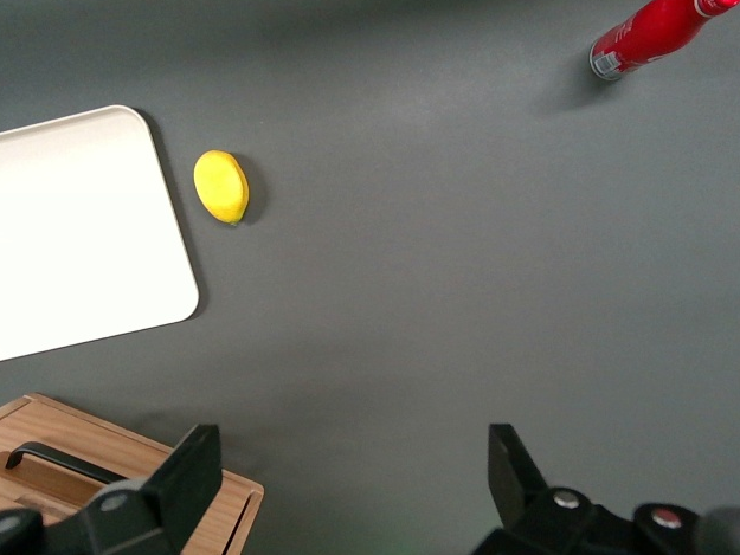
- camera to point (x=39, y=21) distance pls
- about 533 mm
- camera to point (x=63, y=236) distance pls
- about 578 mm
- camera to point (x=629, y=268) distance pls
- about 580 mm
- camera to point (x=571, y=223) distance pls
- about 570 mm
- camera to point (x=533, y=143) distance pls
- about 552 mm
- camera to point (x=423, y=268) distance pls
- about 583 mm
